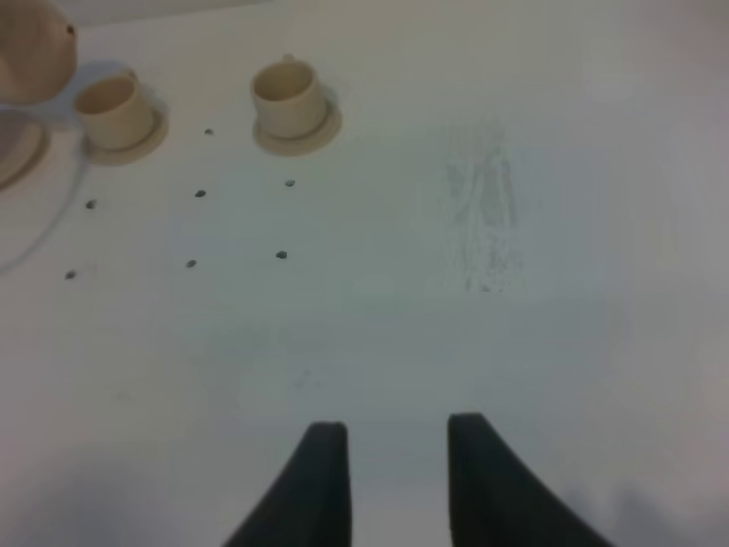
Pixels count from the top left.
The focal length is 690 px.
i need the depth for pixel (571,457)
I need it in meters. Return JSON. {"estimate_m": 0.359}
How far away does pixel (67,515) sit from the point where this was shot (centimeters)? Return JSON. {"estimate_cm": 38.2}
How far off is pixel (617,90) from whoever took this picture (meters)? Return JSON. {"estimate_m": 0.533}
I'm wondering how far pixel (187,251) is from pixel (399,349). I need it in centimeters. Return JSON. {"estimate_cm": 17.9}
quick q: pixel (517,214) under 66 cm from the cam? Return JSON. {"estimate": true}
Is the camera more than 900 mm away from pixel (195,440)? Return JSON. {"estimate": false}
